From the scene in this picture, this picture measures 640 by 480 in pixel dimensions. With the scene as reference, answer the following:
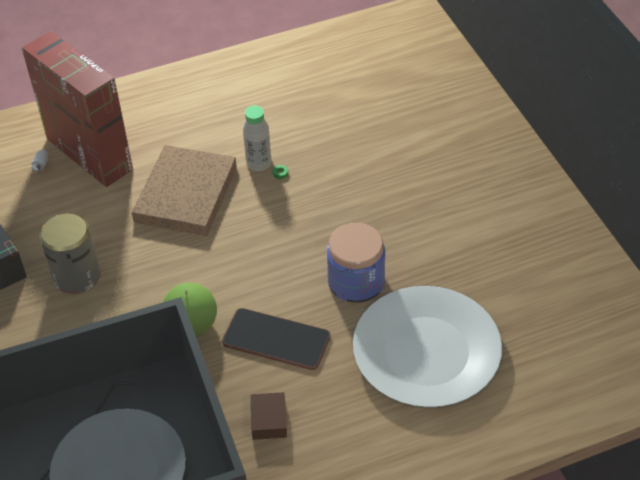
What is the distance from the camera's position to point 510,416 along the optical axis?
5.559 ft

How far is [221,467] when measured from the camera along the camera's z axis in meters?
1.65

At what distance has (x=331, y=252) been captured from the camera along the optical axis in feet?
5.83

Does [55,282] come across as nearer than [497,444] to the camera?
No

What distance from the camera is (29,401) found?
5.673ft

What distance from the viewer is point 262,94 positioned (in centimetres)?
214.2

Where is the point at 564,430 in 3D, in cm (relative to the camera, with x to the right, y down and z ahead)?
(33.8, 26.3, 167.7)

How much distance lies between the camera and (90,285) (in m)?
1.85

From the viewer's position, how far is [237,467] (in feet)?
4.98

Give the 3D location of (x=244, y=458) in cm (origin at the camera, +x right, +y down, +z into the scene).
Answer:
(-10.3, 29.9, 166.2)

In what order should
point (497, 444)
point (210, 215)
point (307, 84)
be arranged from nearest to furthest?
1. point (497, 444)
2. point (210, 215)
3. point (307, 84)

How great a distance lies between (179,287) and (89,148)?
0.33 metres

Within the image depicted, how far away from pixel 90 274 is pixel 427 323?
514 millimetres

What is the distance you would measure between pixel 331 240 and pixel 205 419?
1.049 feet

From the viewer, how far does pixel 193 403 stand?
1.72 m

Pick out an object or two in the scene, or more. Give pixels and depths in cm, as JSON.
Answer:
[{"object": "box", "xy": [184, 190], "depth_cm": 195.9}, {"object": "phone", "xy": [276, 338], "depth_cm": 178.3}]

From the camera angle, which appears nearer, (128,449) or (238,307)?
(128,449)

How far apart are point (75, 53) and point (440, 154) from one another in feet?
2.03
